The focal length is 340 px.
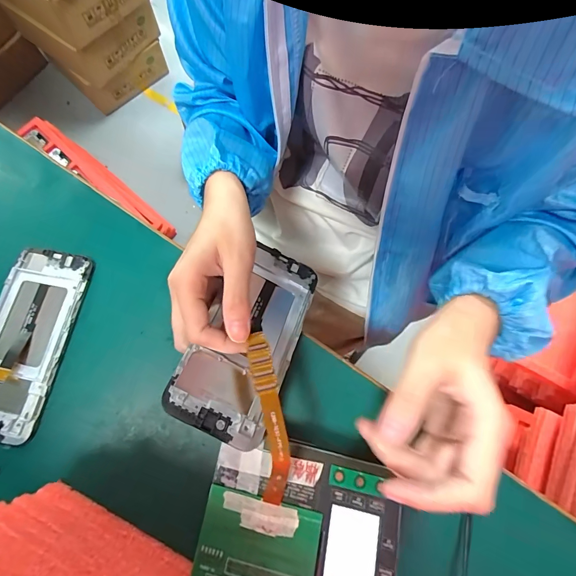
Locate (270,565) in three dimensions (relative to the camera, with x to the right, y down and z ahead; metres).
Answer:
(-0.012, 0.172, 0.231)

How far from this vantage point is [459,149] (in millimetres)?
234

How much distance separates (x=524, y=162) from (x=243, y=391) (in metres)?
0.264

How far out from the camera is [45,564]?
0.187 metres

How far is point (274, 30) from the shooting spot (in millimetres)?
227

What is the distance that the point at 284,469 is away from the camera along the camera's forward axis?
22.1cm

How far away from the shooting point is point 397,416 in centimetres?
20.7

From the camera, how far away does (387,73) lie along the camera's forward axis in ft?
0.768

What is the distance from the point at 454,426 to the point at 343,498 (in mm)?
88

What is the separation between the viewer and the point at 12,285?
0.297 meters

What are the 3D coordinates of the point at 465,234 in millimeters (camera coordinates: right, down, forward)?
(161, -51, 324)

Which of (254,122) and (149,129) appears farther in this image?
(149,129)

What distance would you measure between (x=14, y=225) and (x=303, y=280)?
451mm

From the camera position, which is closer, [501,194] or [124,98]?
[501,194]

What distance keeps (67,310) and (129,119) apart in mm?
1535

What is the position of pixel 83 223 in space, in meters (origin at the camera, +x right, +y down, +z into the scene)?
(-0.393, -0.125, 0.621)

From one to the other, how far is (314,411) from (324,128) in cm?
24.3

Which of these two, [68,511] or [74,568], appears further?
[68,511]

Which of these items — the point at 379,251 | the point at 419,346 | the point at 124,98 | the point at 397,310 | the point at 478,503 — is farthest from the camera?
the point at 124,98

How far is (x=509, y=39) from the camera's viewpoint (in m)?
0.172

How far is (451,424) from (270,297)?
0.153 metres

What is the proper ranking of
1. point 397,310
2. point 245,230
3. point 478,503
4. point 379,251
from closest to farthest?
point 478,503 → point 245,230 → point 379,251 → point 397,310

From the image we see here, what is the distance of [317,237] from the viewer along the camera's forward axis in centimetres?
44.8
